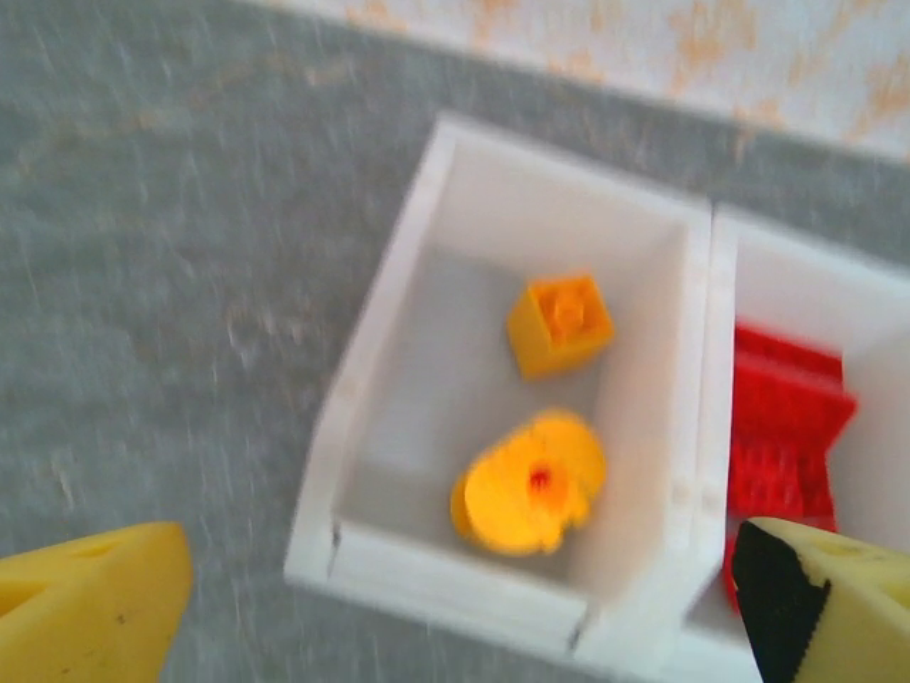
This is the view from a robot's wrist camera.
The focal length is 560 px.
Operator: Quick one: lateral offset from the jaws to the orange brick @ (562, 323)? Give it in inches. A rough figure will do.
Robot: Just about 2 inches to the right.
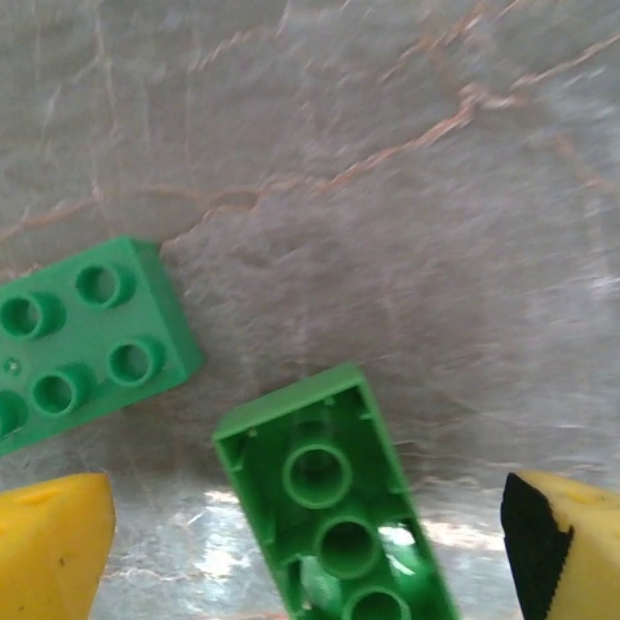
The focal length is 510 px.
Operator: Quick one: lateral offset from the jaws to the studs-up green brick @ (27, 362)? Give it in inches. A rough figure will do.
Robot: Just about 2 inches to the left.
